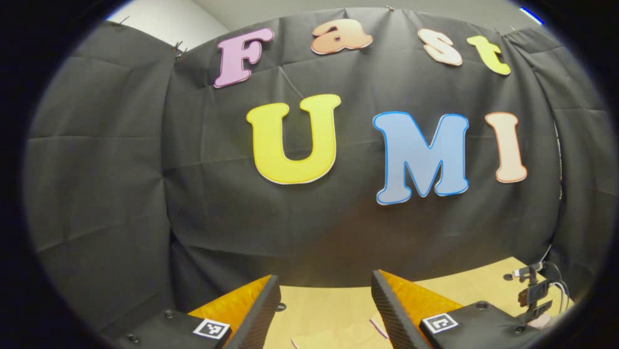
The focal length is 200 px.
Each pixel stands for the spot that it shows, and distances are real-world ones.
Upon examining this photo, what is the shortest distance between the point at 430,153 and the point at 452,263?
0.514 m

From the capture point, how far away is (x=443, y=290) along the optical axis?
1.644 feet

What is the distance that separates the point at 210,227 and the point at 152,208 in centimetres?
34.7

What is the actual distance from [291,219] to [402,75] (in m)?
0.766

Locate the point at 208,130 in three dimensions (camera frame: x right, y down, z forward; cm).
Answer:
(-44.0, -22.0, 77.5)

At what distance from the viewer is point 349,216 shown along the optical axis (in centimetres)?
65.2

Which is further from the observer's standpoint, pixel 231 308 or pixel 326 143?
pixel 326 143

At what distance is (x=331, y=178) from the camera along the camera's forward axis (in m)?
0.665

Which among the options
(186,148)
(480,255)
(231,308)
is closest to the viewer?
(231,308)

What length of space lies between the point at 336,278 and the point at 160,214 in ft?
2.881

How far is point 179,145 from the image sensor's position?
805 millimetres

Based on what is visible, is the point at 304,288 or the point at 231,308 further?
the point at 304,288

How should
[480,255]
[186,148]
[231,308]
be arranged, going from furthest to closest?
[186,148]
[480,255]
[231,308]

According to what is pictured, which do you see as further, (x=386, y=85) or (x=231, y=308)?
(x=386, y=85)

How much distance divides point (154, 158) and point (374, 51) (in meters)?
1.171

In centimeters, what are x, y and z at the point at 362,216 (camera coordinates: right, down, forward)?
(17.8, 16.0, 64.5)

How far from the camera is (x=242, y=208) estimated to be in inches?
28.65

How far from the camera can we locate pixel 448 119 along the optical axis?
1.935ft

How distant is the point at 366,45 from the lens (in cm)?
68.4

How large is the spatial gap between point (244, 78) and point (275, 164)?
1.621 ft

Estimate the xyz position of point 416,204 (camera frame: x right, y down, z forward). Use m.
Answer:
(0.366, 0.111, 0.611)

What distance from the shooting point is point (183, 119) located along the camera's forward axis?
81.3cm

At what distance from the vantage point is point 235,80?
79.4 cm
